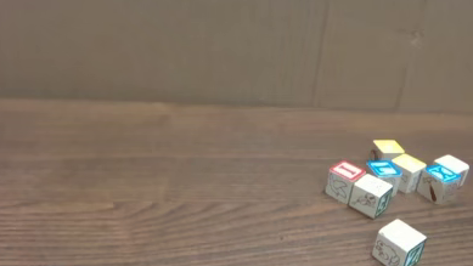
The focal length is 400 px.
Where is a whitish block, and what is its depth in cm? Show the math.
Pixel: (399, 245)
Edge pixels: (378, 233), (418, 260)
Size in pixels = sqrt((418 - 378)**2 + (260 - 233)**2) = 48 px
True size ~ 4.3 cm
Depth = focal length * true size / size in pixels = 400 * 4.3 / 48 = 35.8 cm
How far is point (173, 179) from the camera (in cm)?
43.0
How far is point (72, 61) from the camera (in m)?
0.57
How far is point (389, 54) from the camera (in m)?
0.61
